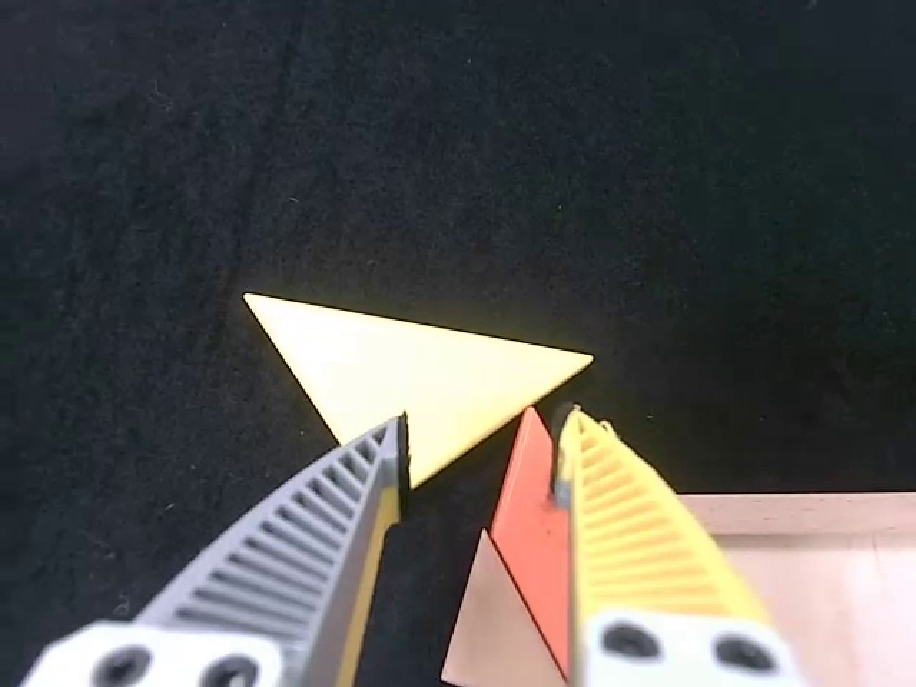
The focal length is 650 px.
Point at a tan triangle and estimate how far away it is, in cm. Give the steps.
Location: (497, 650)
Edges: (448, 648), (525, 607)
Size in pixels = sqrt((525 - 448)^2 + (648 - 607)^2) = 87 px
Actual size: about 2.1 cm
Distance = focal length * actual size / size in pixels = 650 * 2.1 / 87 = 15.7 cm
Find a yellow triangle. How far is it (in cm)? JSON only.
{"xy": [367, 368], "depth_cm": 17.7}
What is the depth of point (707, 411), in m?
0.182
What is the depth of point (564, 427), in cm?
13.0
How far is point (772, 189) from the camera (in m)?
0.205
